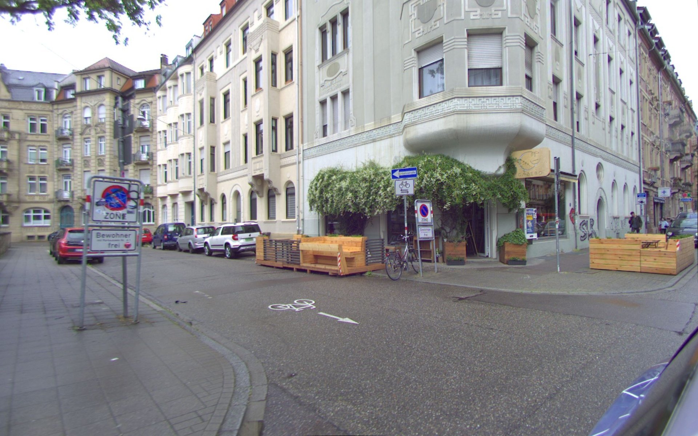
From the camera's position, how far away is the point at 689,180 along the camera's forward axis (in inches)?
1672

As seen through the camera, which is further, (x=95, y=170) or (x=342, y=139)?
(x=95, y=170)

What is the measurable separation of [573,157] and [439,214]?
8.54 meters

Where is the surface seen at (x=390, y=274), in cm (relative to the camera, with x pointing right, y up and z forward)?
(123, -156, 969)

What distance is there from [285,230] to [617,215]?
19.4 meters

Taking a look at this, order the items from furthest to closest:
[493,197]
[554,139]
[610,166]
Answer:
[610,166] > [554,139] > [493,197]

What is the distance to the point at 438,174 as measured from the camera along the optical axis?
11185 mm

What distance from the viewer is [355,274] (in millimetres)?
10788

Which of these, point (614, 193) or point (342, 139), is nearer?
point (342, 139)

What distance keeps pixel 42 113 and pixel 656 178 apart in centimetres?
6430

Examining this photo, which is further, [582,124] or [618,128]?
[618,128]

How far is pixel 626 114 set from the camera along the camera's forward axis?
78.2 ft

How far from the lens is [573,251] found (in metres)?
15.5

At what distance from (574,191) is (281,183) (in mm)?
14740

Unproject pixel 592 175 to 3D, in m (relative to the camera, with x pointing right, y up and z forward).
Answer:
(12.60, 1.89, 18.31)

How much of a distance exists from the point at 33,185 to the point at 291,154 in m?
43.4

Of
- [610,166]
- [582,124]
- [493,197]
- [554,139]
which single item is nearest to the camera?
[493,197]

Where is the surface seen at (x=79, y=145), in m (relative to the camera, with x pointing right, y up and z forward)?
(-30.79, 7.61, 41.92)

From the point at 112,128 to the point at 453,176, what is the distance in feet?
142

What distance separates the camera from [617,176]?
71.2 ft

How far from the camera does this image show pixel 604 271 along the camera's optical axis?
9922 millimetres

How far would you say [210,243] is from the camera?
18925 millimetres

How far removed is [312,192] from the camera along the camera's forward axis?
641 inches
